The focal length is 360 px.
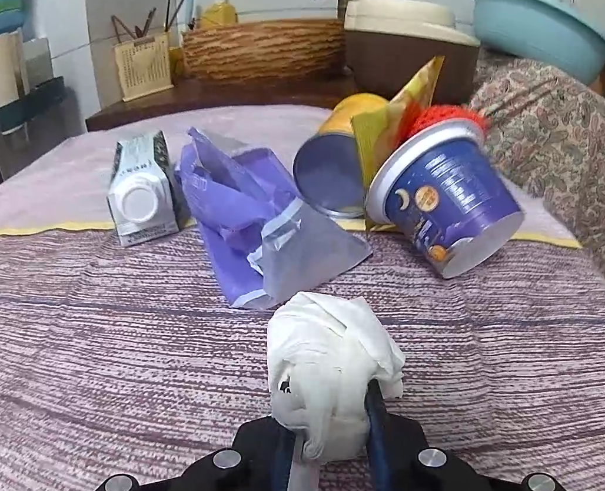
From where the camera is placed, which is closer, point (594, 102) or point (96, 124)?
point (594, 102)

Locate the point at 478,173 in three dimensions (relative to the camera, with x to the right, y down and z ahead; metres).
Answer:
(0.094, -0.042, 0.177)

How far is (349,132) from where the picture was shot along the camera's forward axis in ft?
0.750

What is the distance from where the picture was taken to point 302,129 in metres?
0.418

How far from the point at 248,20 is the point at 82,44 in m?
0.486

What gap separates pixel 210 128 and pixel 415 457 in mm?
443

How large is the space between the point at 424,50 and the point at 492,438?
0.546m

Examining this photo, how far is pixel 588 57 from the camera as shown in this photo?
0.464 meters

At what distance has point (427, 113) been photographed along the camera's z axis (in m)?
0.208

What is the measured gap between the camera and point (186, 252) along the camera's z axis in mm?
238

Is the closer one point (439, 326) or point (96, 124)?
point (439, 326)

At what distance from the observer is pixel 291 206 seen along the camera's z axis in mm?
175

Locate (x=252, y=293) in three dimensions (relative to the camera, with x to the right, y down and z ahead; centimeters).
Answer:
(-2.7, 2.5, 18.8)

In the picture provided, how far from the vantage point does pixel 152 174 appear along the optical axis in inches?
9.23

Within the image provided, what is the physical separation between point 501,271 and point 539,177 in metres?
0.478

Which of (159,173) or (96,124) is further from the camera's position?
(96,124)

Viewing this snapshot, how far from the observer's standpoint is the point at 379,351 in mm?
120
